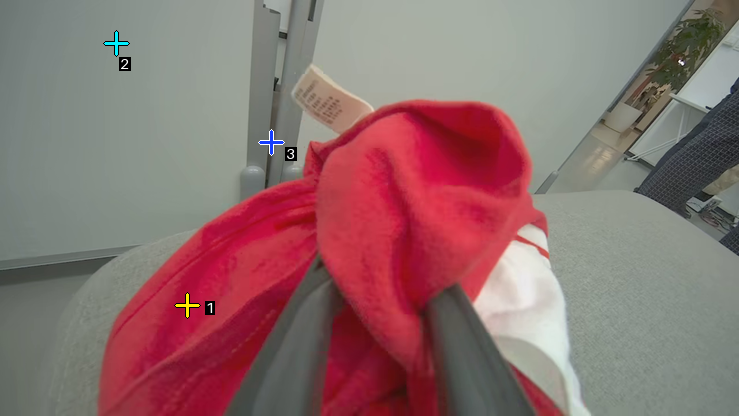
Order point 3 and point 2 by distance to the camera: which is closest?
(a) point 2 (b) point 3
a
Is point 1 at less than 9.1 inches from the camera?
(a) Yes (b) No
a
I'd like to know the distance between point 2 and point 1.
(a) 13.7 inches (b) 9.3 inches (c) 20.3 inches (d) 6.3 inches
a
